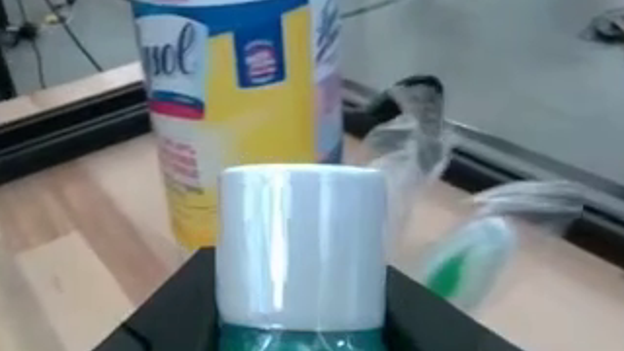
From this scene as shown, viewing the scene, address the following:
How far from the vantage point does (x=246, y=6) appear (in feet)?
0.922

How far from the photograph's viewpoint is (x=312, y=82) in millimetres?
316

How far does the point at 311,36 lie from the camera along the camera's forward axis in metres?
0.304

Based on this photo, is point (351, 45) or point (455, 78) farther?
point (351, 45)

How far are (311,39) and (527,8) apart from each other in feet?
11.809

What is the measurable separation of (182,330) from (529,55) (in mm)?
3168

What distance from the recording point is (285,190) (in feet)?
0.257

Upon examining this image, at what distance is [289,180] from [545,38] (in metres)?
3.390

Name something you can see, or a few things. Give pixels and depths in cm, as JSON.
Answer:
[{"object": "tube", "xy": [301, 324], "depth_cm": 7.7}]

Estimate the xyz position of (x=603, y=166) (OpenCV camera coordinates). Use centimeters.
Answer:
(92.8, -3.0, 218.4)

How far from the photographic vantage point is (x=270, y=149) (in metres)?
0.318

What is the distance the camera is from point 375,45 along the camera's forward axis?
3.281m

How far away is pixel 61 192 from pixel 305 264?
0.427 m

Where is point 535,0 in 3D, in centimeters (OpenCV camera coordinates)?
(123.5, -98.2, 373.3)

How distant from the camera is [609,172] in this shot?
214.7cm

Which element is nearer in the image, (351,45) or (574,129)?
(574,129)

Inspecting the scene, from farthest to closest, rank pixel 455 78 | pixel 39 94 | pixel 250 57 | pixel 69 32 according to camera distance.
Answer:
pixel 69 32 → pixel 455 78 → pixel 39 94 → pixel 250 57

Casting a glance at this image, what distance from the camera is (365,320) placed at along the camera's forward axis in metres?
0.080
